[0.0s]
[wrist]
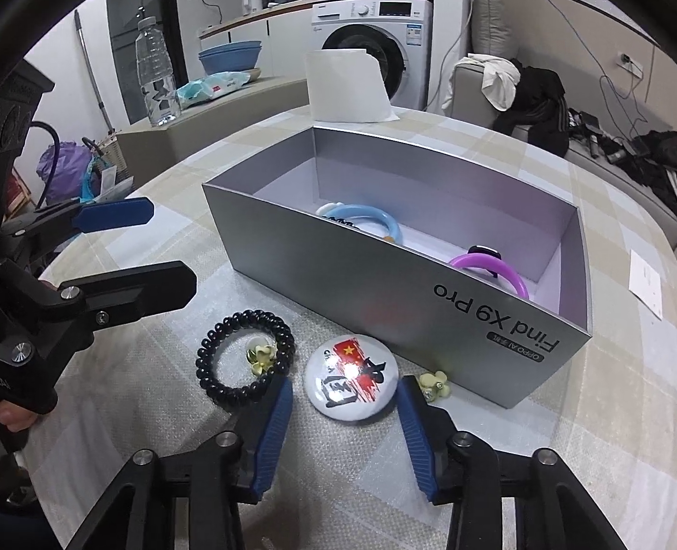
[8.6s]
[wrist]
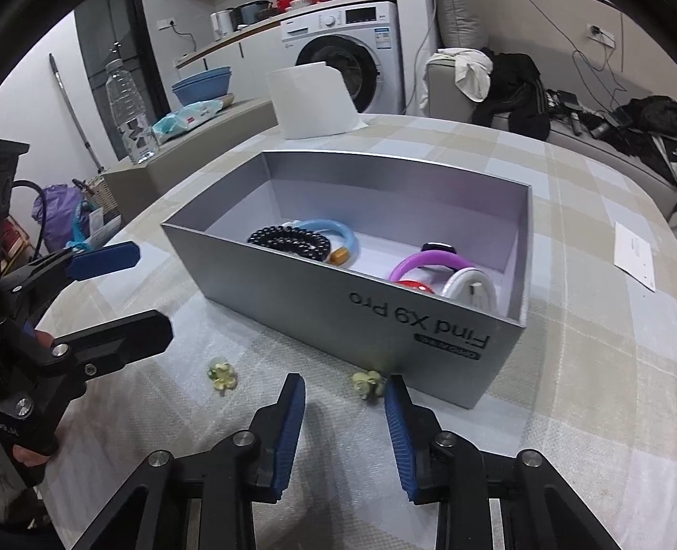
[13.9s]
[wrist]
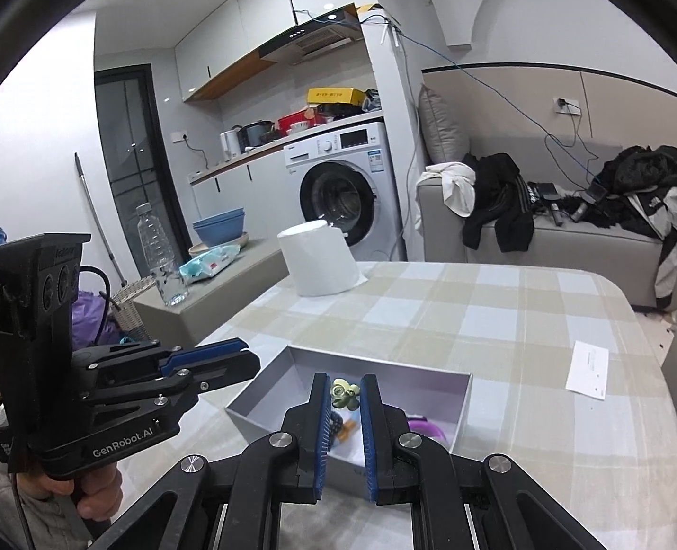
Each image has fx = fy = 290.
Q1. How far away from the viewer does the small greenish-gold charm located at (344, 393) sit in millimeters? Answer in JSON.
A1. {"value_mm": 125}

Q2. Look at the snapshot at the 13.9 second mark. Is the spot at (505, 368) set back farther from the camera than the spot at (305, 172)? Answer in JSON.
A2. {"value": false}

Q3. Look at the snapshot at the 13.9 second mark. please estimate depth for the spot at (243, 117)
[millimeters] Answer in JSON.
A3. {"value_mm": 2238}

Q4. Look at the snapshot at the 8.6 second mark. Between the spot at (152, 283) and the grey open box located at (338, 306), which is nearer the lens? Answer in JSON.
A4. {"value": "grey open box located at (338, 306)"}

